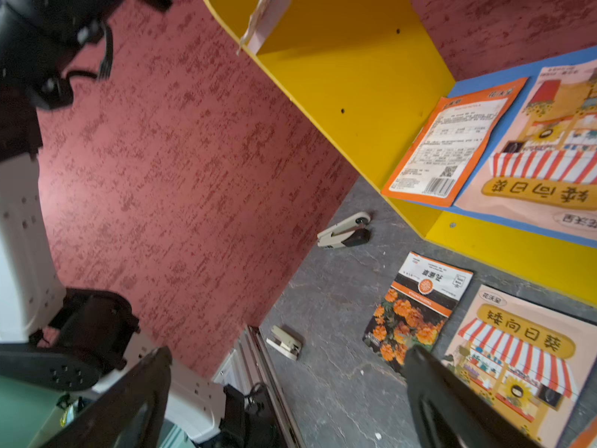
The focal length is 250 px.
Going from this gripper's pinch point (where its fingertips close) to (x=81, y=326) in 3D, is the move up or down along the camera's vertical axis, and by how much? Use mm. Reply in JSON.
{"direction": "down", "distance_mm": 61}

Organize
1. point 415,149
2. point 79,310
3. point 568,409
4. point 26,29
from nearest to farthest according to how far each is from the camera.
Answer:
point 26,29
point 568,409
point 79,310
point 415,149

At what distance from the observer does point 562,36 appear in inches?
15.69

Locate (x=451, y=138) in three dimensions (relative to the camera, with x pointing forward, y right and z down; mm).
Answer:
(347, 203, -107)

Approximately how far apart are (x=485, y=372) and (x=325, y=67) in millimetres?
399

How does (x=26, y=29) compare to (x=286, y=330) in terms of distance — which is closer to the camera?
(x=26, y=29)

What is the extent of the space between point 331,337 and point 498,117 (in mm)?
421

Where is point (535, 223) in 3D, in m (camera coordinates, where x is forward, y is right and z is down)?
(0.227, 0.201, -0.001)

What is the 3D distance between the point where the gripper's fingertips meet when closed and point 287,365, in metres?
0.523

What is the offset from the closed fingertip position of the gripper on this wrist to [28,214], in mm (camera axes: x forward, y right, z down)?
(117, -242, -57)

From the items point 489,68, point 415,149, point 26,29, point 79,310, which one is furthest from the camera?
point 489,68

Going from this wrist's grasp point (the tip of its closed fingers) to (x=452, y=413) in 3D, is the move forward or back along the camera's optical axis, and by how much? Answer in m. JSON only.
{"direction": "back", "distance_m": 0.024}

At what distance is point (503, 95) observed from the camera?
32.0 centimetres

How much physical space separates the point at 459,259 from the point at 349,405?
278 mm

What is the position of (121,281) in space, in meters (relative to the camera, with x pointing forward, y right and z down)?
(0.603, -0.444, 0.133)

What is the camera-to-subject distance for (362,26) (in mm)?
329

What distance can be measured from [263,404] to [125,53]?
0.768 m

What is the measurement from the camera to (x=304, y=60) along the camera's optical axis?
309 mm

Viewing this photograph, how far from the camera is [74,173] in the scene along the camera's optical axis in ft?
1.714

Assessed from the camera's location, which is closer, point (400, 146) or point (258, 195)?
point (400, 146)

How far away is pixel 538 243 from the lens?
339mm

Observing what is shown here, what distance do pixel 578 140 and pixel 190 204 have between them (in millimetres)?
662

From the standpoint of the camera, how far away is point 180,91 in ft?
1.894

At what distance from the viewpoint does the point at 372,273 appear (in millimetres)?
523

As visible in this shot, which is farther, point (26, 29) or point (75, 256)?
point (75, 256)

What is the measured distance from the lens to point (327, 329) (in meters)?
0.532

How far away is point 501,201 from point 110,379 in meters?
0.458
